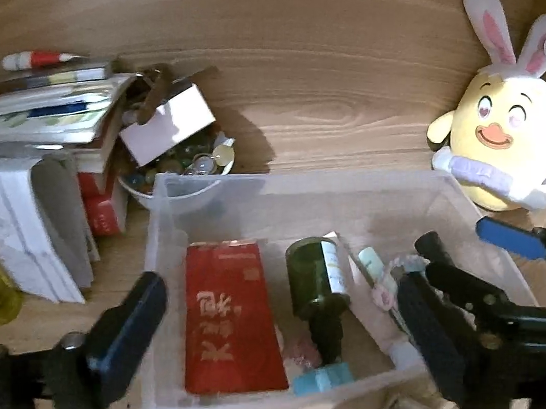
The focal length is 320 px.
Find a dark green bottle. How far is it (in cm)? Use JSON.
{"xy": [316, 279], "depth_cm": 20.9}
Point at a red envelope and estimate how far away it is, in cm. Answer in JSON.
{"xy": [231, 320], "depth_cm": 18.5}
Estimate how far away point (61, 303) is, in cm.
20.2
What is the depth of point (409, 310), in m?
0.093
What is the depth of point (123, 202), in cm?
26.1
